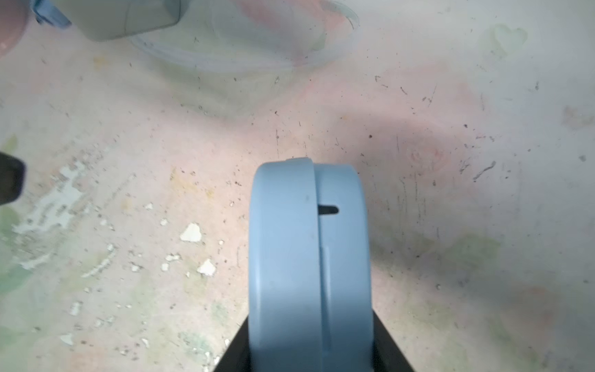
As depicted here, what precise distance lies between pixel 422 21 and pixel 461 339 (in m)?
0.301

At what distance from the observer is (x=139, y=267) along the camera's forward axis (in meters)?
0.232

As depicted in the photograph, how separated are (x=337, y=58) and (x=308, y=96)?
2.14 inches

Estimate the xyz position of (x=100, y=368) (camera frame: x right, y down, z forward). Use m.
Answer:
(-0.180, 0.155, 0.217)

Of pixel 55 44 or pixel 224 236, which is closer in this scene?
pixel 224 236

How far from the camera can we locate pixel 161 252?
0.763 feet

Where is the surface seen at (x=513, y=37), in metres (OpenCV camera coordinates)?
(0.234, -0.150, 0.243)

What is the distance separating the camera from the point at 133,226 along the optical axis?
24.1 cm

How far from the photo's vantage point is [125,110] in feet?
0.886

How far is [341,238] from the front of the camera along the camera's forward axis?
0.075 metres

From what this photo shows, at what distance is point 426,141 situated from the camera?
0.228 m

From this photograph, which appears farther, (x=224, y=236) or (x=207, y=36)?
(x=207, y=36)

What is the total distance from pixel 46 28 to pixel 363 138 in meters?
0.415

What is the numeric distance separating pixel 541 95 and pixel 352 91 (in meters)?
0.190

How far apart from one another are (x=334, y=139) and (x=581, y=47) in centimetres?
27.4

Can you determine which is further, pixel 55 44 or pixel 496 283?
pixel 55 44

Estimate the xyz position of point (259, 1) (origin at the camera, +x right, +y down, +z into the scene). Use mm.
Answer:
(-46, -209, 283)

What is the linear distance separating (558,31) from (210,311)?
17.57 inches

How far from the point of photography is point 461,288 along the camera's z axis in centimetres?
19.8

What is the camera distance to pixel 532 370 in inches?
7.13

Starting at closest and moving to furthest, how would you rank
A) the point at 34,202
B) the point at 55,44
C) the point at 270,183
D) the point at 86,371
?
the point at 270,183 < the point at 86,371 < the point at 34,202 < the point at 55,44

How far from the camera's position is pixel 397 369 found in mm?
62

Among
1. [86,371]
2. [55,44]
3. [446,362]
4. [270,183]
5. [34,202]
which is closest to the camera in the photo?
[270,183]
